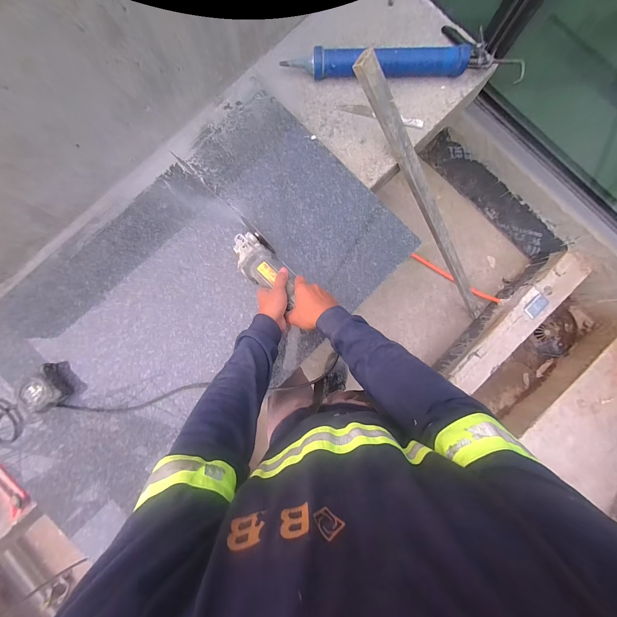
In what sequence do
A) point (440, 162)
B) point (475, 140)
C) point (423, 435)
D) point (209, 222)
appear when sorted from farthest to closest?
1. point (440, 162)
2. point (475, 140)
3. point (209, 222)
4. point (423, 435)

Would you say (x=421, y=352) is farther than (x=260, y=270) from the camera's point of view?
Yes

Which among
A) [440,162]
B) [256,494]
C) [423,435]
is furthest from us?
[440,162]

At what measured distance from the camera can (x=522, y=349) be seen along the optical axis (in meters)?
1.444

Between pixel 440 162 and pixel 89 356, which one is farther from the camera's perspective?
pixel 440 162

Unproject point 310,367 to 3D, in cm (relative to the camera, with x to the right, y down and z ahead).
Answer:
(0.8, 29.3, 135.4)

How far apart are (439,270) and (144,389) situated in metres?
1.392

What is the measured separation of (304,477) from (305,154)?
2.247 feet

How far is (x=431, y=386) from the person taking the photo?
0.353m

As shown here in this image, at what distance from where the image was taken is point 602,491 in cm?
119.8

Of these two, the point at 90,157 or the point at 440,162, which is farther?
the point at 440,162

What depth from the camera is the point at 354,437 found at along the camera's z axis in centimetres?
31.6

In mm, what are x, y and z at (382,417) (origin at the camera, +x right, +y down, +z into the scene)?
(107, 157, 393)

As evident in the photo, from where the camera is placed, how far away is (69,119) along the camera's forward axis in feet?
1.674

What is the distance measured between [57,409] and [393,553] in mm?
763

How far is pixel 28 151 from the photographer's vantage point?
0.500m

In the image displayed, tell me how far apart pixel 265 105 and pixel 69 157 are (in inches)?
17.76

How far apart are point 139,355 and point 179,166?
1.523ft

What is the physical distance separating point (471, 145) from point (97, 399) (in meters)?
1.648

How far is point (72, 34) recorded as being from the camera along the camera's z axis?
435 millimetres

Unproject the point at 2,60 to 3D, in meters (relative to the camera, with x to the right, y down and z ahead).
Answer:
(-0.450, -0.365, 0.400)

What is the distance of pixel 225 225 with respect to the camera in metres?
0.656

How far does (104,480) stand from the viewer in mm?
604
